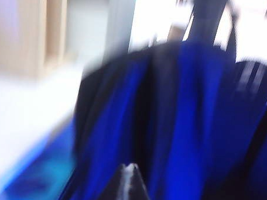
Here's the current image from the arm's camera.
The gap between the jaw tips and the backpack at (186, 117) is about 14in.
